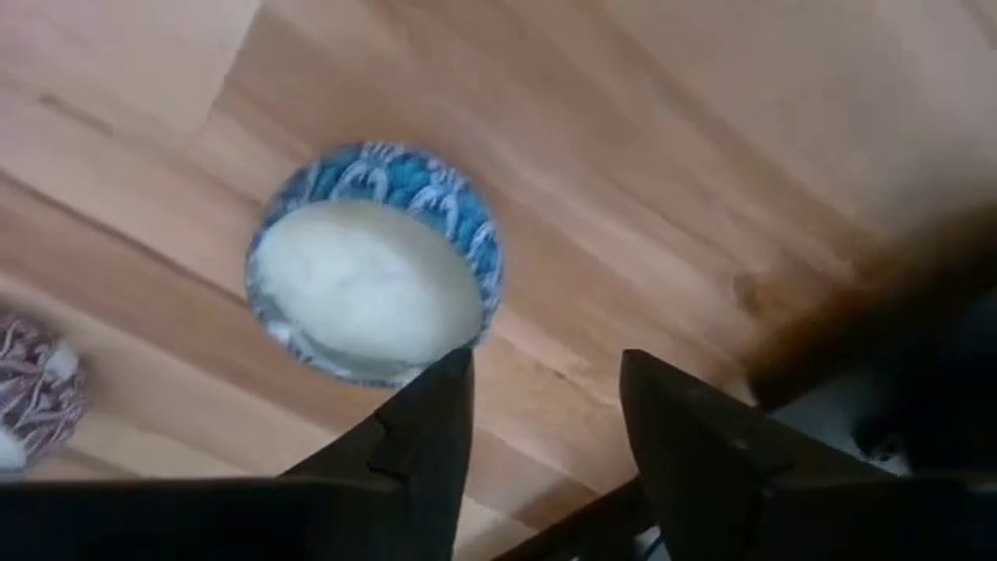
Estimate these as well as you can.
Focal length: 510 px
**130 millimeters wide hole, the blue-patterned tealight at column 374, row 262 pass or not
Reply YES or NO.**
YES

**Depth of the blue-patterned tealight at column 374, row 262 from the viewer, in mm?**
about 127 millimeters

